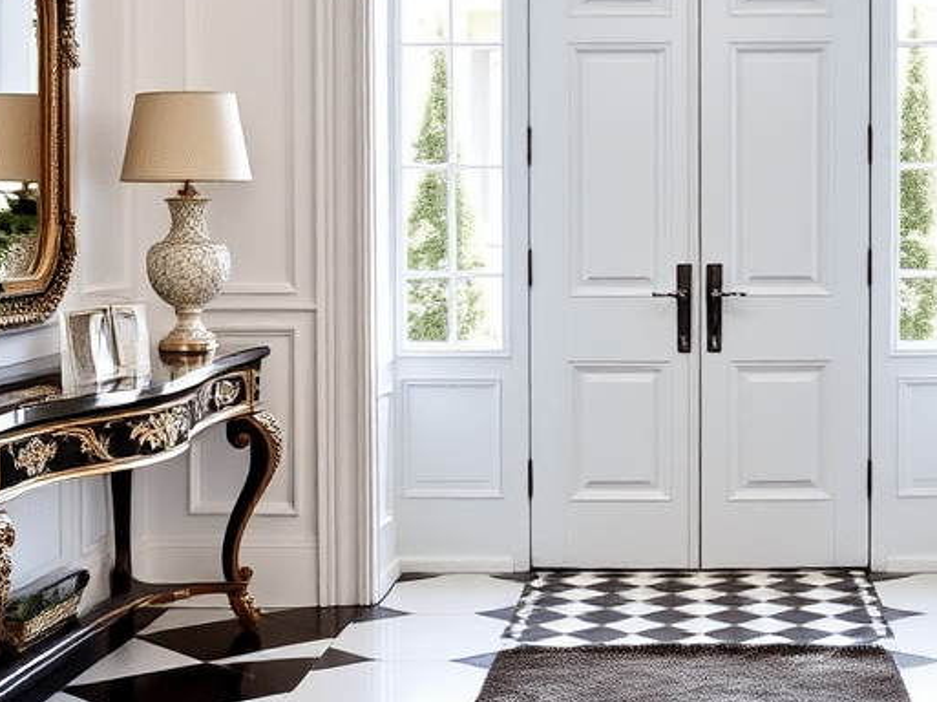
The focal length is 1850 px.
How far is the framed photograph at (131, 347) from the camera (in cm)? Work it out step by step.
Opposite edges: (125, 303), (135, 381)
True size ≈ 19.8 cm
Size in the image = √((135 - 125)² + (381 - 303)²) = 79 px
Depth = focal length × true size / size in the image = 1850 × 19.8 / 79 = 463.7 cm
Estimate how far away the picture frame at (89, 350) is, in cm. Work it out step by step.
Opposite edges: (89, 309), (89, 392)
True size ≈ 19.6 cm
Size in the image = 392 - 309 = 83 px
Depth = focal length × true size / size in the image = 1850 × 19.6 / 83 = 436.9 cm
